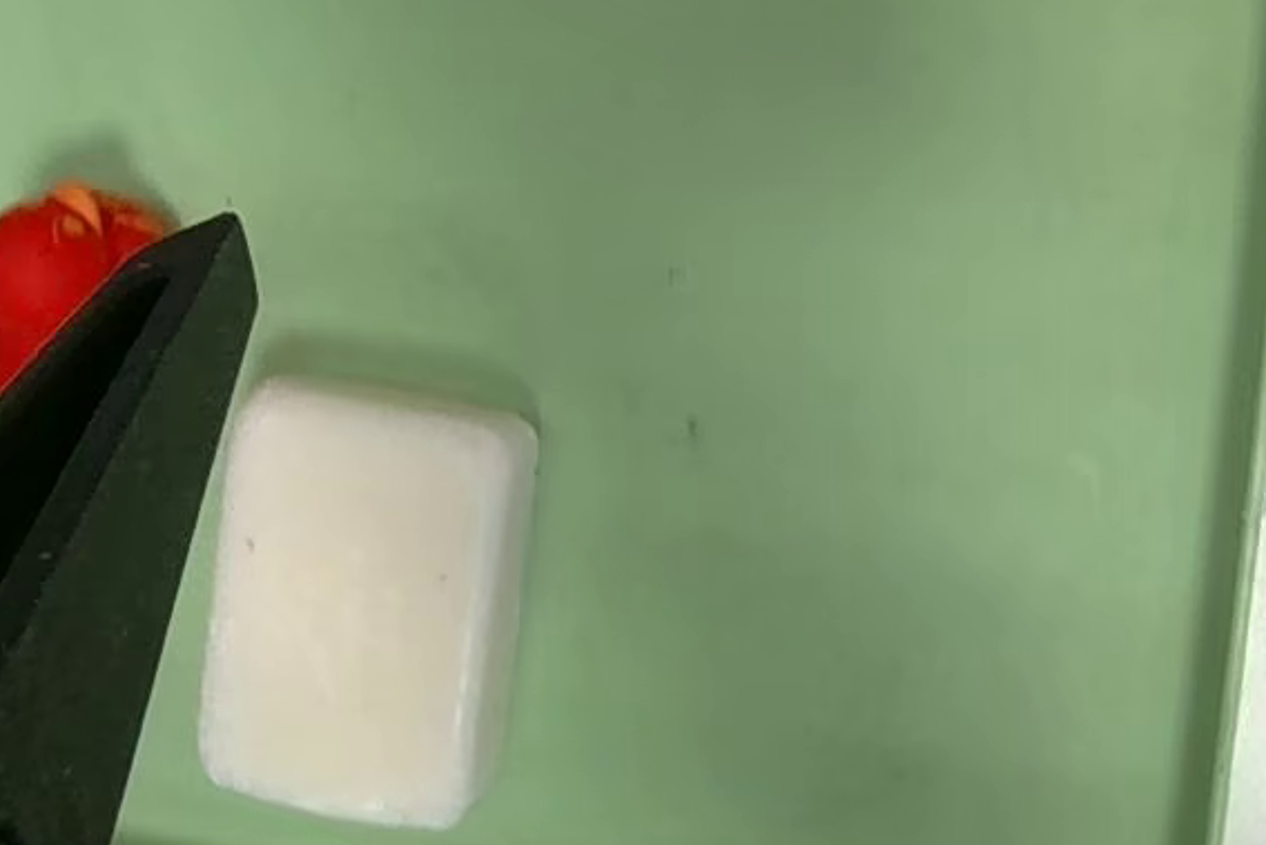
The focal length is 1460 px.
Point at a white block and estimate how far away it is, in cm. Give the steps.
Location: (380, 484)
Opposite edges: (331, 814), (389, 395)
Apparent size = sqrt((389 - 331)^2 + (814 - 395)^2) = 423 px
Real size ≈ 8.5 cm
Distance from the camera = focal length * real size / apparent size = 1460 * 8.5 / 423 = 29.3 cm
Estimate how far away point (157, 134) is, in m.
0.325
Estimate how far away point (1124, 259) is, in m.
0.284
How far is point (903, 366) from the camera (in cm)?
29.3
